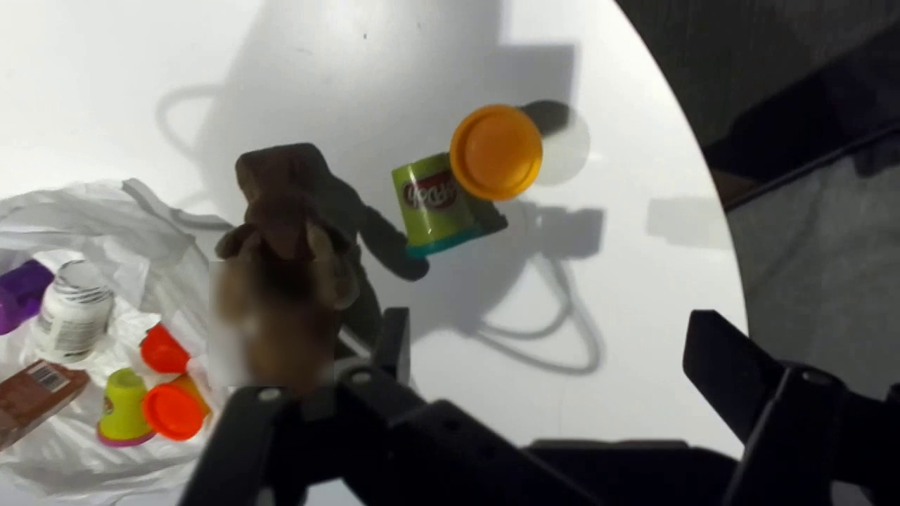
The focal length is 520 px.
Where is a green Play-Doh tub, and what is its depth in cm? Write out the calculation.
Pixel: (433, 204)
Opposite edges: (417, 161), (445, 249)
Span in the image = √((445 − 417)² + (249 − 161)²) = 92 px
Real span ≈ 5.6 cm
Depth = focal length × real span / span in the image = 520 × 5.6 / 92 = 31.7 cm
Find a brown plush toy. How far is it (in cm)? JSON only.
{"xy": [280, 204], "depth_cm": 32.8}
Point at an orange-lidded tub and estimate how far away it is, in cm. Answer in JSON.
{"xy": [495, 152], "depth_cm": 28.4}
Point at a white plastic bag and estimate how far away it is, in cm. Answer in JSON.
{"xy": [76, 204], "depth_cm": 35.8}
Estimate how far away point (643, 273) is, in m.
0.345
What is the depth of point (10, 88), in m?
0.396
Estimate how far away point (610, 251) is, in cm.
34.4
